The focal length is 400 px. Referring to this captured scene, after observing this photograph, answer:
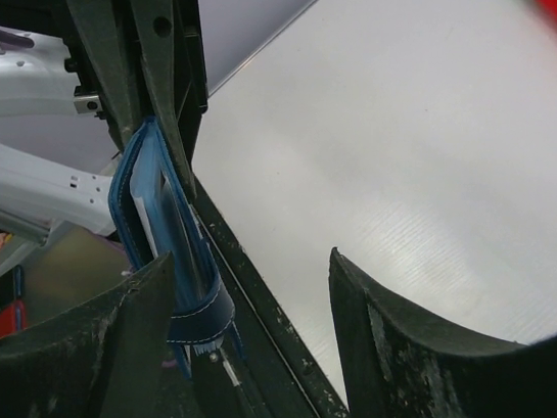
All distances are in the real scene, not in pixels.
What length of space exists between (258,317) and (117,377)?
0.45 m

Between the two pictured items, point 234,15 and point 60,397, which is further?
point 234,15

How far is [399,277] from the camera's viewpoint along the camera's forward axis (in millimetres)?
470

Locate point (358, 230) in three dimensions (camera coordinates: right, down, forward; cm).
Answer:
(10.1, 2.7, 51.5)

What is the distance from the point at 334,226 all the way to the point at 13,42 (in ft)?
1.29

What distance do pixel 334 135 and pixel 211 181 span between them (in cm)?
21.5

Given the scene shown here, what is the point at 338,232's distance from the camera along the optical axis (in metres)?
0.53

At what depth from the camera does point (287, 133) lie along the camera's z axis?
0.63 m

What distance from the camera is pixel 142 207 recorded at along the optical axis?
139 millimetres

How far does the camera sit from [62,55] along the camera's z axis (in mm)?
300

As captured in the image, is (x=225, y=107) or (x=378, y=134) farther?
(x=225, y=107)

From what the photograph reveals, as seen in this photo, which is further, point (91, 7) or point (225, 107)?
point (225, 107)

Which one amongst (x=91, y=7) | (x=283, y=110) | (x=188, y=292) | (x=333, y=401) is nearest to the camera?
(x=188, y=292)

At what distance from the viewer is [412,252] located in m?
0.47

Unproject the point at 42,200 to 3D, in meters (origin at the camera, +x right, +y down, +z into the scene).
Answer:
(-0.264, -0.009, 0.438)

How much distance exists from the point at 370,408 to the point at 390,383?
19 mm

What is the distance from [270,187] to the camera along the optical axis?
1.980ft

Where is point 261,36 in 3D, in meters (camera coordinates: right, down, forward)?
(-0.034, -0.338, 0.783)

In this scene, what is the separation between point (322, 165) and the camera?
58.0cm

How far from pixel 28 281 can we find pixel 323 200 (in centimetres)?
60.5

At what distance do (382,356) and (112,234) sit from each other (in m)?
0.50

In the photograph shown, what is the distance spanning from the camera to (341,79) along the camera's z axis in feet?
2.07

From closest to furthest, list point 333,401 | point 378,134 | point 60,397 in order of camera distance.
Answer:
point 60,397 → point 333,401 → point 378,134
